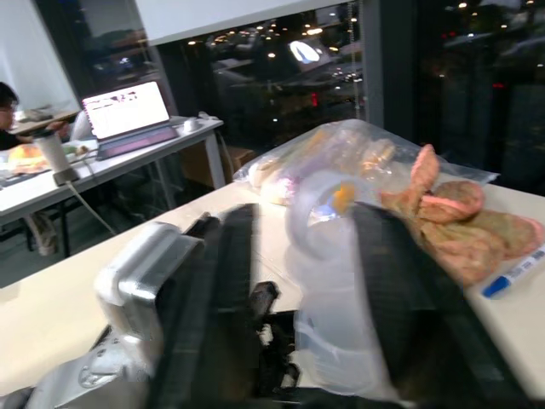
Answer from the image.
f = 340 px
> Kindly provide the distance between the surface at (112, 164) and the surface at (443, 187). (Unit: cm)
114.5 cm
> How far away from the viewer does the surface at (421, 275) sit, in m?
0.069 m
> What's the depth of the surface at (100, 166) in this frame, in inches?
49.9 in
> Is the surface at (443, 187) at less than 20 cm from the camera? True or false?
False
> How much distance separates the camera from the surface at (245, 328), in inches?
2.6 in
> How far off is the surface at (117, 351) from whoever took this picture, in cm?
18.3 cm
